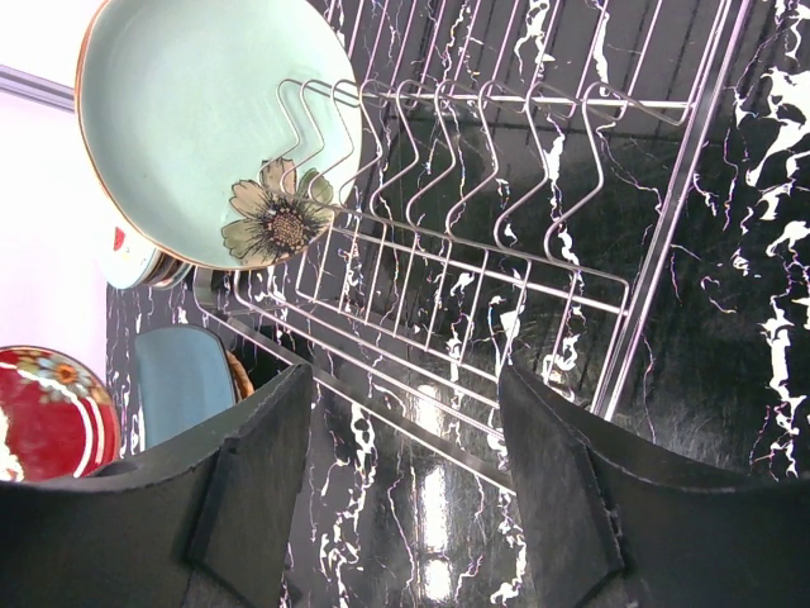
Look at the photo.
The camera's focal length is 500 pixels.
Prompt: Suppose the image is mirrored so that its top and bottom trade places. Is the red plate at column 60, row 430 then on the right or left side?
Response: left

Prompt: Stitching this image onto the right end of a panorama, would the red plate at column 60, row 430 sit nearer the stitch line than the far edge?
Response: yes

